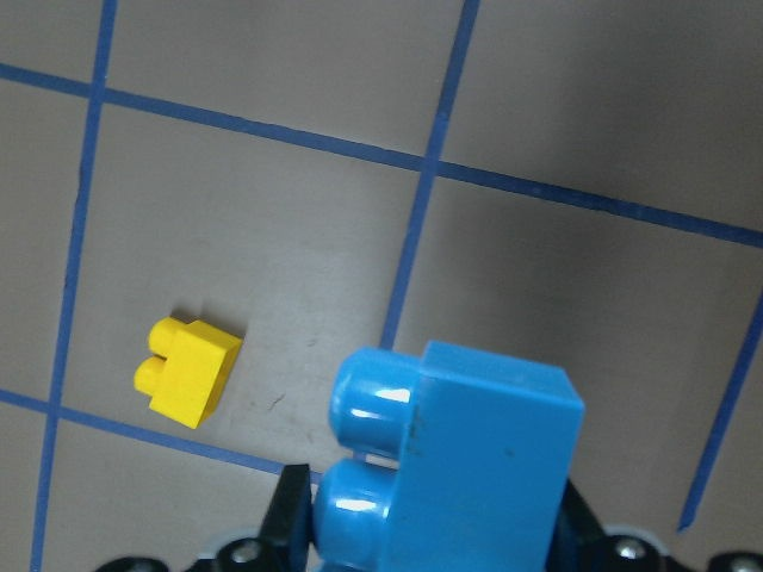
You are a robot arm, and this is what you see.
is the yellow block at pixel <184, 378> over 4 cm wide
Yes.
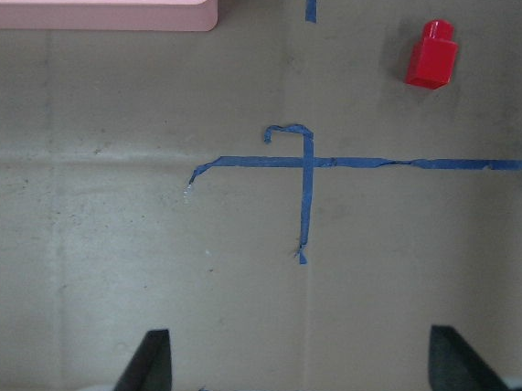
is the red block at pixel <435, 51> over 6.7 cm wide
No.
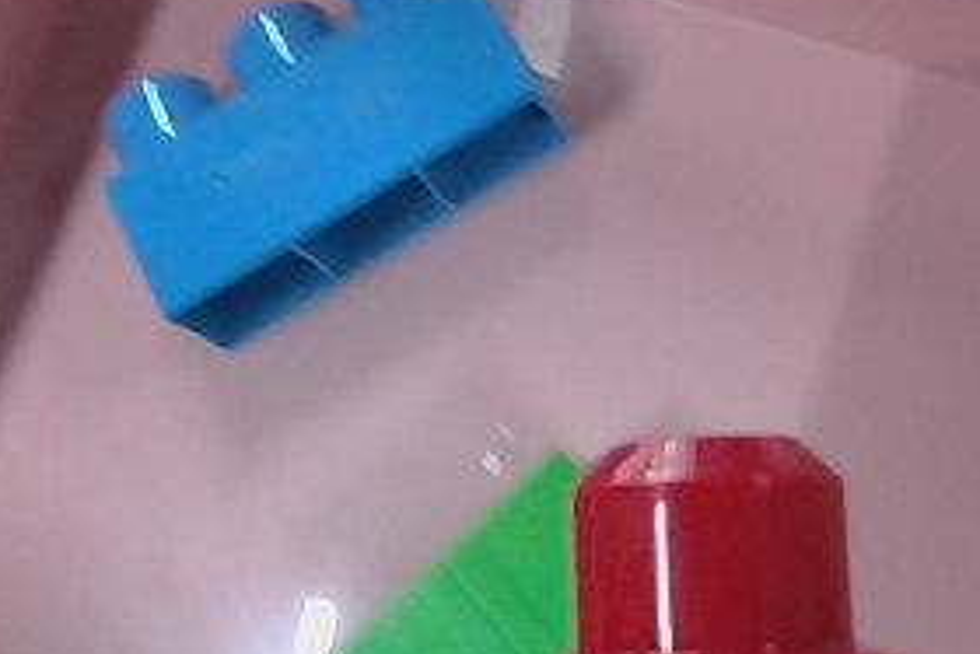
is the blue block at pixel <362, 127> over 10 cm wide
No.
